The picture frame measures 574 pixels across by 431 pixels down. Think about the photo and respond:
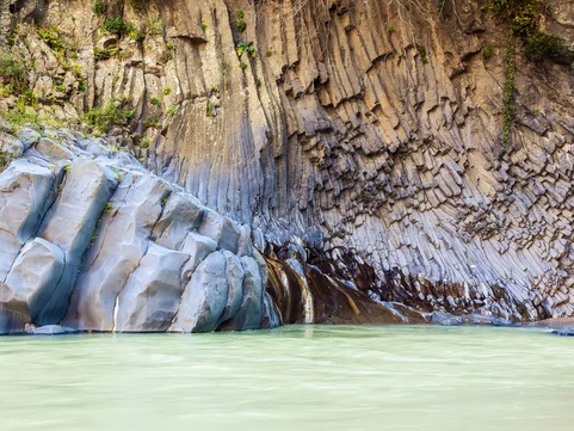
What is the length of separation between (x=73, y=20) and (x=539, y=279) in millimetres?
11963

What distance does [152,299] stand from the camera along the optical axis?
27.3 ft

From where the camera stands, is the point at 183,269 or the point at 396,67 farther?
the point at 396,67

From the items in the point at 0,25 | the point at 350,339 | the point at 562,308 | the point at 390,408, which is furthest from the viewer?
the point at 562,308

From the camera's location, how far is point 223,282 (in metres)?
8.84

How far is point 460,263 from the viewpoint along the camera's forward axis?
15746 millimetres

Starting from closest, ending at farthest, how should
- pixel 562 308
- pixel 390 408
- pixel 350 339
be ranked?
pixel 390 408
pixel 350 339
pixel 562 308

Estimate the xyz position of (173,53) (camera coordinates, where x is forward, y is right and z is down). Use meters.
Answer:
(14.38, -2.40, -3.43)

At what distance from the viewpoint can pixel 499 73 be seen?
17277 millimetres

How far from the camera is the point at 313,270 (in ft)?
42.7

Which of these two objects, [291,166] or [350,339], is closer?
[350,339]

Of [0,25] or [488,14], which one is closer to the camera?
[0,25]

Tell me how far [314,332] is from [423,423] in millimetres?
6327

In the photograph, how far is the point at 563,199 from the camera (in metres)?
16.5

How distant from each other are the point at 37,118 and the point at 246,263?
14.1 feet

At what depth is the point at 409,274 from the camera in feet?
49.7

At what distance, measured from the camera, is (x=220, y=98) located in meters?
14.3

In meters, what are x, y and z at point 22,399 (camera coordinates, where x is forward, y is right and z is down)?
(3.35, -1.30, 0.90)

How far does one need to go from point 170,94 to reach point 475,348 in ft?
30.2

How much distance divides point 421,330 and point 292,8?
8.42 metres

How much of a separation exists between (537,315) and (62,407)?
1390 centimetres

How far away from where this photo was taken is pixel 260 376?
169 inches

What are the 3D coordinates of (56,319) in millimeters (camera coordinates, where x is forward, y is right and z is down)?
(8125, -2746, 1238)
